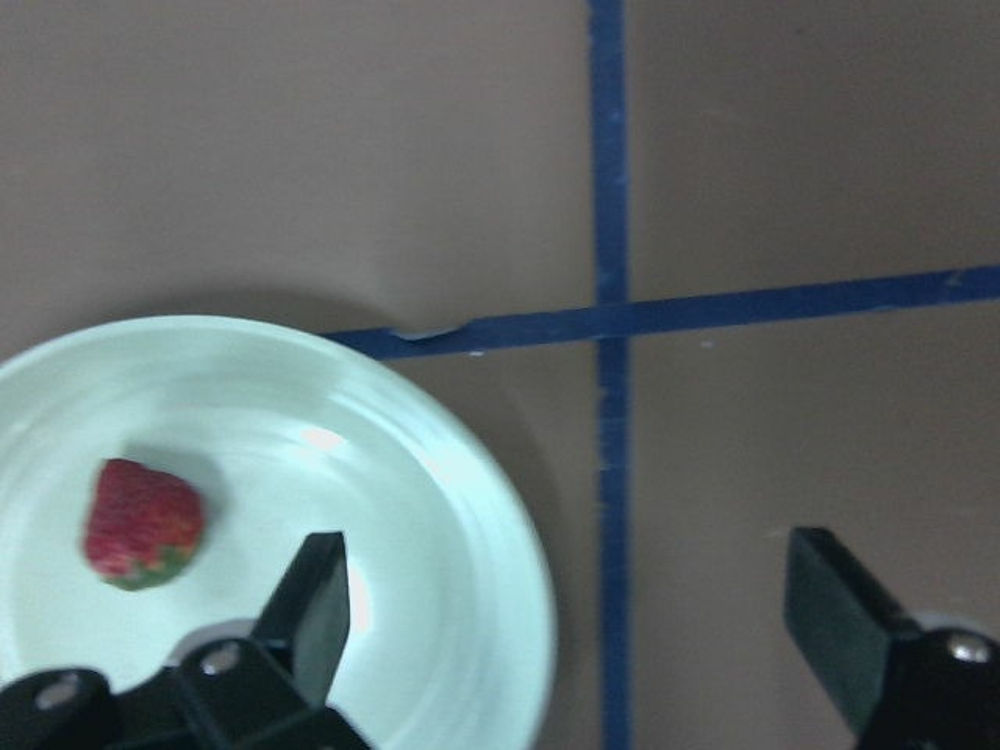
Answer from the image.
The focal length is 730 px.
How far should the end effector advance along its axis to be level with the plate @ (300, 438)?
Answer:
50 mm.
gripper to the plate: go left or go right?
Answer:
The plate? left.
